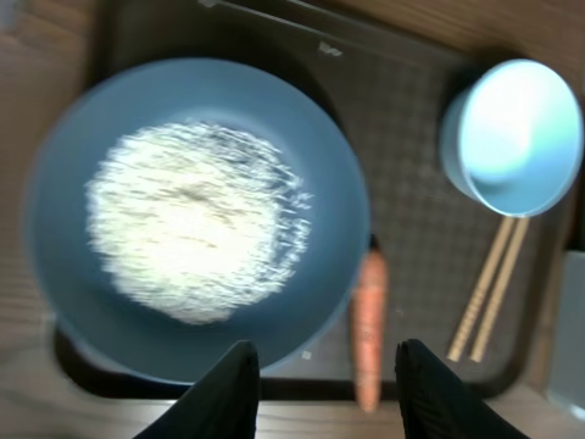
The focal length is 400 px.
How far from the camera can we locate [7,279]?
27.3 centimetres

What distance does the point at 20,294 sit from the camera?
0.276 m

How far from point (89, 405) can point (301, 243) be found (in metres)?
0.191

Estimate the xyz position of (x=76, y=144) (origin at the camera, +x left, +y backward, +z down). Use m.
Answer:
(0.128, -0.247, -0.045)

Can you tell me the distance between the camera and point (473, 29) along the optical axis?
1.059 ft

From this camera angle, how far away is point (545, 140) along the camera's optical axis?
1.060ft

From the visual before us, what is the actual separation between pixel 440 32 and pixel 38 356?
38.7 centimetres

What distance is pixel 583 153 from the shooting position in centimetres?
36.2

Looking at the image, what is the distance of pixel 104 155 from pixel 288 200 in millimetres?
127

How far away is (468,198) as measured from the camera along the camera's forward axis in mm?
340

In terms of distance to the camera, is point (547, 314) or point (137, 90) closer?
point (137, 90)

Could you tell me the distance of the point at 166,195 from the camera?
28.3cm

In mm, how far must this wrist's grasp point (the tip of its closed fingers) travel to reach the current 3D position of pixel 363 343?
231

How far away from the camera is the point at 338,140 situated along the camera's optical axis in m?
0.270

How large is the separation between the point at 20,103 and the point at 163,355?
0.185m

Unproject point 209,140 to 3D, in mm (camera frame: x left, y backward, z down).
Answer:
(58, -286, -56)

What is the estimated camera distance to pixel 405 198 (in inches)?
12.86

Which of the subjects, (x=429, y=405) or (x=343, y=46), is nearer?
(x=429, y=405)

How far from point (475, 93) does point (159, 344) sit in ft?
0.943

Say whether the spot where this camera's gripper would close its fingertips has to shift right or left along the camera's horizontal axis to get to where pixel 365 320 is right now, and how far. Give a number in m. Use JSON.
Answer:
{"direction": "right", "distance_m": 0.050}

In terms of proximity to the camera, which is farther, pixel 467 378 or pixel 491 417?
pixel 467 378

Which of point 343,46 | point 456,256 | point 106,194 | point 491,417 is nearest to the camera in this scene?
point 491,417

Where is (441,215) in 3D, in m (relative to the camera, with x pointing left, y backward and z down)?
(-0.131, -0.336, -0.004)

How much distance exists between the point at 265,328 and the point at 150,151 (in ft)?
0.489

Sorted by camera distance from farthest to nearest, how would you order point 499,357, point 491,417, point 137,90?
point 499,357 > point 137,90 > point 491,417

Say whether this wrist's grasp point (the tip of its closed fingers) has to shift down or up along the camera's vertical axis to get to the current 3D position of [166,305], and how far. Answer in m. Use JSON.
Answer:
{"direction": "down", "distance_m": 0.028}

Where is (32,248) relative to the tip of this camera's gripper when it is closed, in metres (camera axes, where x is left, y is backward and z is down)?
(0.154, -0.141, -0.018)
